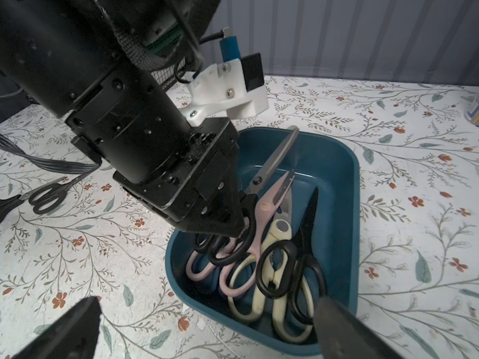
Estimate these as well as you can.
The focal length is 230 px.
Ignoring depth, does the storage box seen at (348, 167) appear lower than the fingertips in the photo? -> no
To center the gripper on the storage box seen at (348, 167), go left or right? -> right
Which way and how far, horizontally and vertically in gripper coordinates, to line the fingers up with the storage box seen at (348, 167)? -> 168 mm to the right, then 25 mm down
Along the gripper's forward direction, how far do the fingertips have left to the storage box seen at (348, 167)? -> about 195 mm
